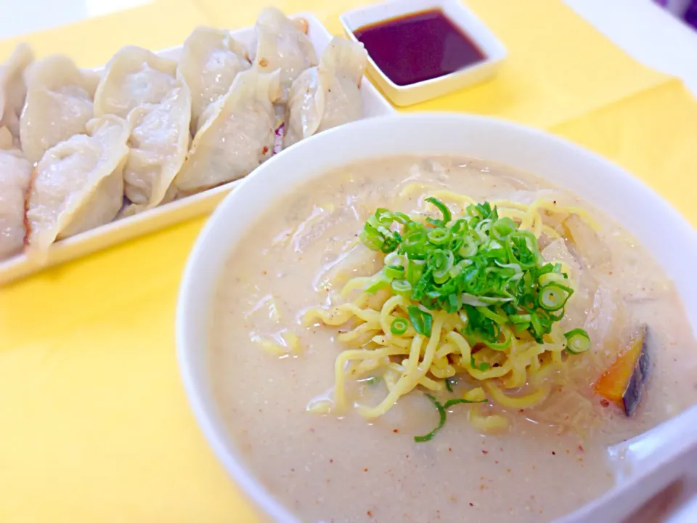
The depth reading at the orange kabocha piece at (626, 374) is 26 centimetres.
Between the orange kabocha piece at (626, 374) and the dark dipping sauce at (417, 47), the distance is 24 centimetres.
